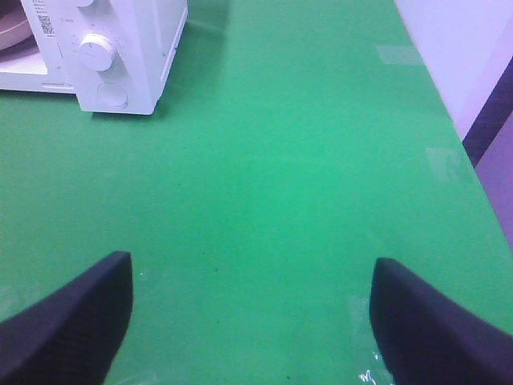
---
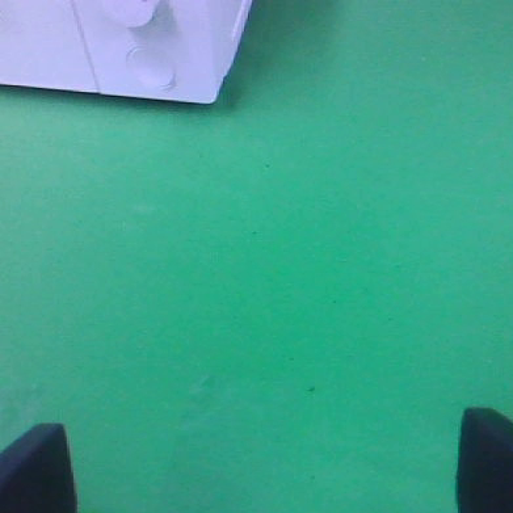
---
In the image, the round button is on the left.
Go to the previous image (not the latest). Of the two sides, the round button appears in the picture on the left.
